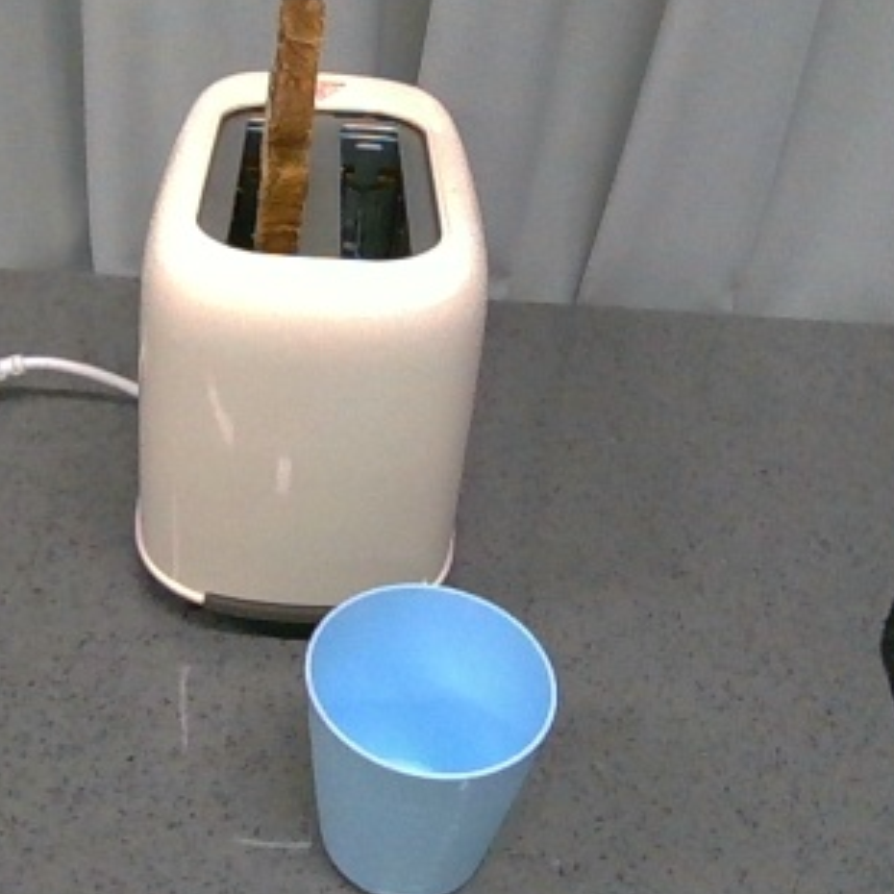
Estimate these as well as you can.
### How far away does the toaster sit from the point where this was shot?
0.409 metres

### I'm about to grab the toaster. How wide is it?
0.124 metres

